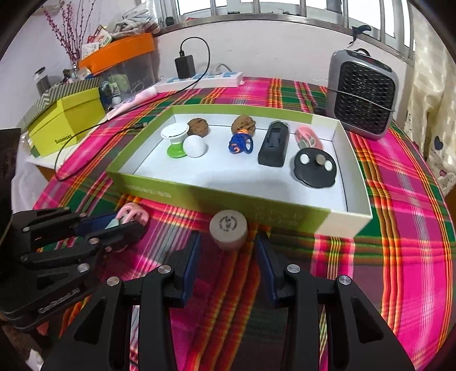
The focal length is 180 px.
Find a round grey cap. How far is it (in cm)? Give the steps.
Pixel: (228, 233)
Endpoints: (228, 209), (228, 250)
Apparent size = 250 - 209 = 41 px
Actual size ≈ 2.9 cm
Distance from the camera = focal length * actual size / apparent size = 180 * 2.9 / 41 = 12.7 cm
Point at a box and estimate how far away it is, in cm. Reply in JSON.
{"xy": [199, 197], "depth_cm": 12.9}
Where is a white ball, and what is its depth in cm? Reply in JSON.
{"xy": [195, 145], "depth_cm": 18.5}
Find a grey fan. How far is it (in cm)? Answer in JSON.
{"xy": [362, 94], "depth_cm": 16.2}
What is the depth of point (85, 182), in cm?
19.9
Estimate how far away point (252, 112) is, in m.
0.209
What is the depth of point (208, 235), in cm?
13.6
